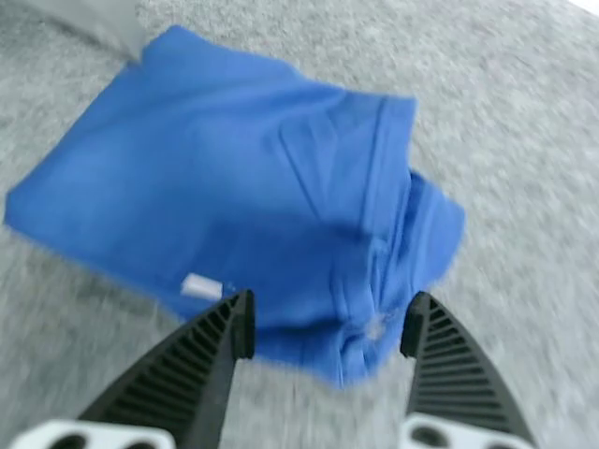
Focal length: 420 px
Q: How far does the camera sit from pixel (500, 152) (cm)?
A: Its depth is about 26.3 cm.
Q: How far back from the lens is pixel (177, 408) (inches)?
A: That's 3.3 in.
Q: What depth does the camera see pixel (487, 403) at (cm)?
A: It's 8.3 cm away.
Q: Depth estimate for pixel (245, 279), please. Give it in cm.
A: About 19.5 cm.
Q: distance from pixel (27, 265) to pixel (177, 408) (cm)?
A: Around 17.9 cm, point to point.
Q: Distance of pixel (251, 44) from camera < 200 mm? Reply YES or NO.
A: NO
